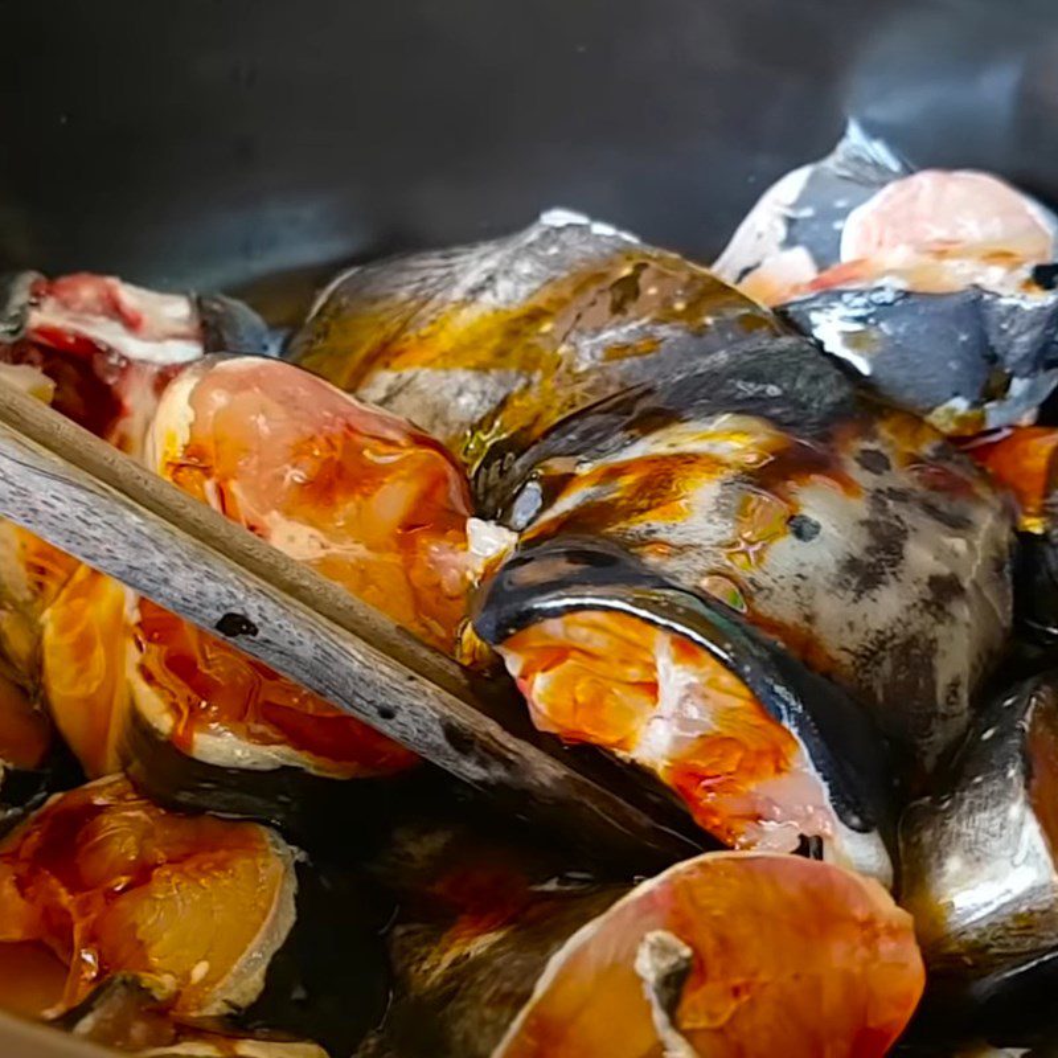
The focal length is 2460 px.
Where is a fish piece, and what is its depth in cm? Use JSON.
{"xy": [773, 528], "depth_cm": 33.3}
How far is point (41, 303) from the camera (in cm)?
40.3
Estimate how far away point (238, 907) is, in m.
0.319
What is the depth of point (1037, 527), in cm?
36.7
